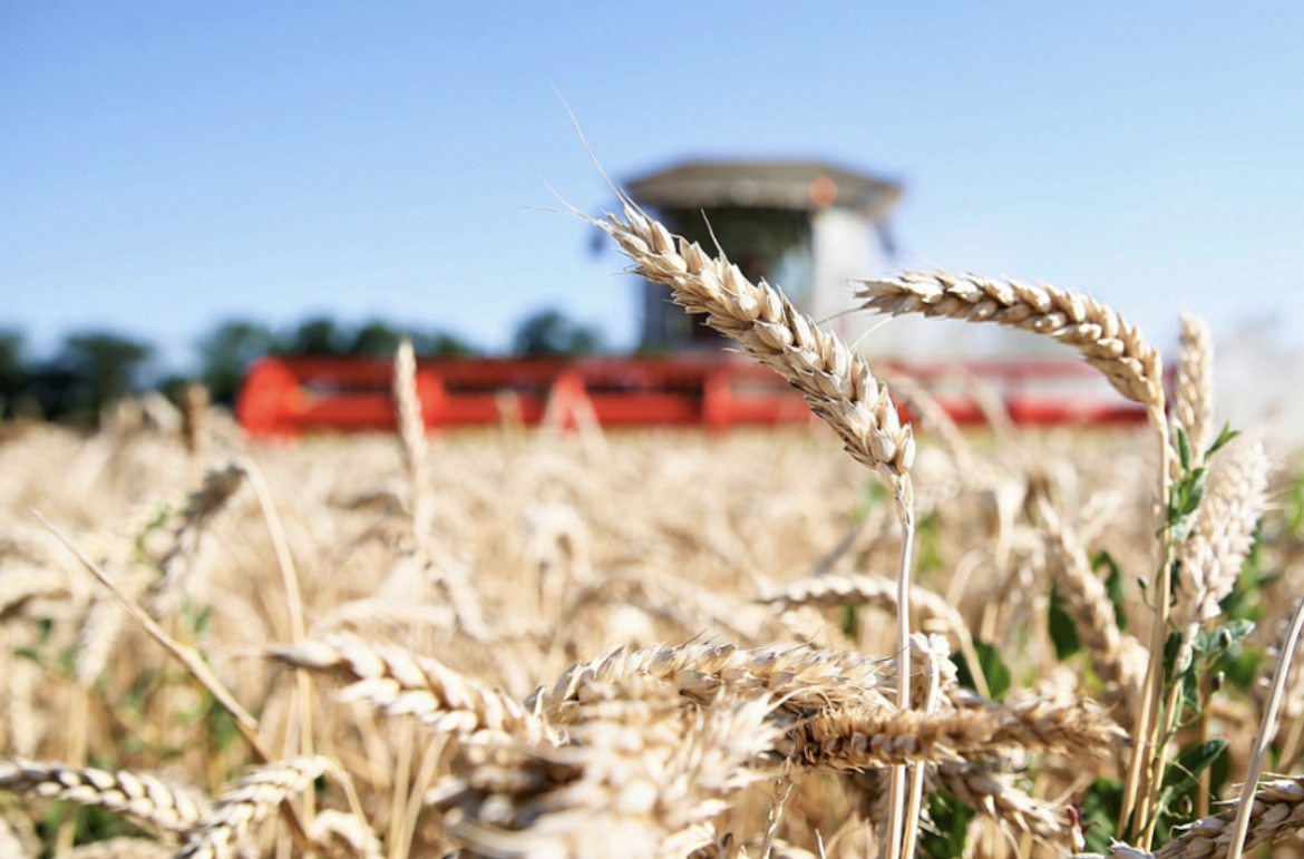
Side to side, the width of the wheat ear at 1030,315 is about 1.2 cm.
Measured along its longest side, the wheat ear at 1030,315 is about 8.2 cm.
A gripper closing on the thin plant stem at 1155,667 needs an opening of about 0.3 cm.
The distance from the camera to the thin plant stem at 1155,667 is 36.5 cm.
